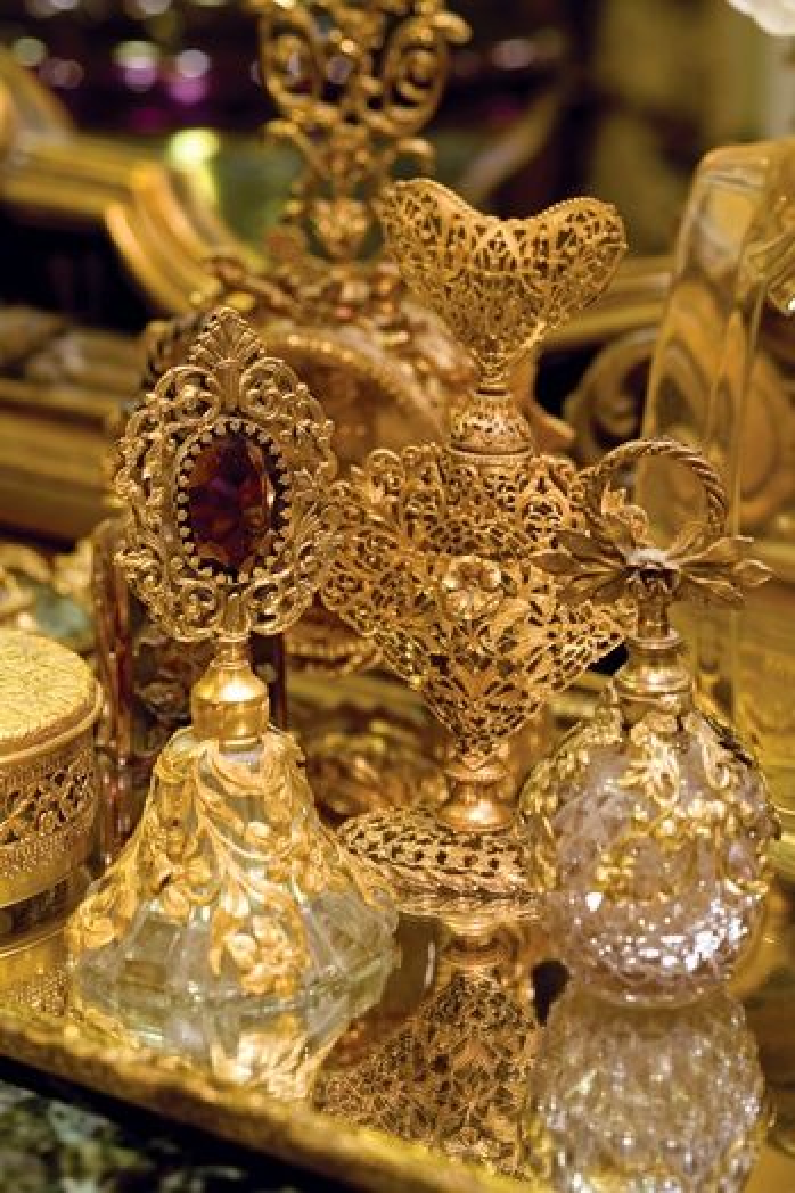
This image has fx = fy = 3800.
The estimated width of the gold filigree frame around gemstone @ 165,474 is 0.05 m.
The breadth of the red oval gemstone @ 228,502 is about 0.02 m.
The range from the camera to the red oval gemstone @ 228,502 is 0.87 m.
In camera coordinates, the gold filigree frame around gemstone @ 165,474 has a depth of 0.87 m.
